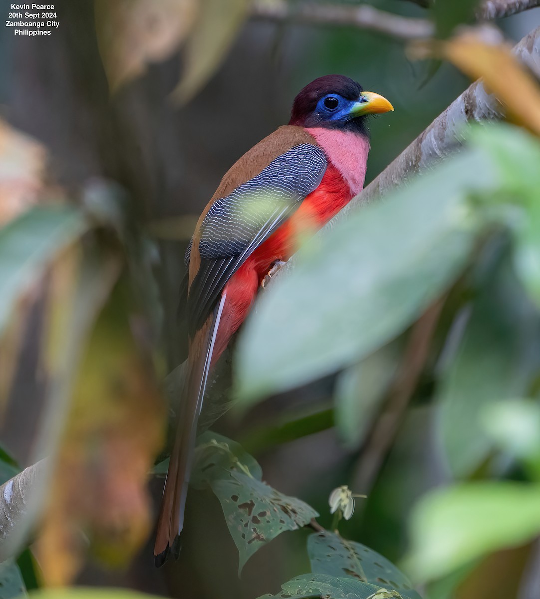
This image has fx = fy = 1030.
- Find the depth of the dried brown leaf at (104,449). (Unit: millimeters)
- About 413 mm.
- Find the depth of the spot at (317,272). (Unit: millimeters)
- About 319 mm.
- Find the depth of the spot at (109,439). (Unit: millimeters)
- About 411 mm.
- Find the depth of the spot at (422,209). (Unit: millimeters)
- About 320 mm.
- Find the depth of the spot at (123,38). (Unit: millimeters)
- About 429 mm.
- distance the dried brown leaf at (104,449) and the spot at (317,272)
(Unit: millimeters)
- About 142 mm.
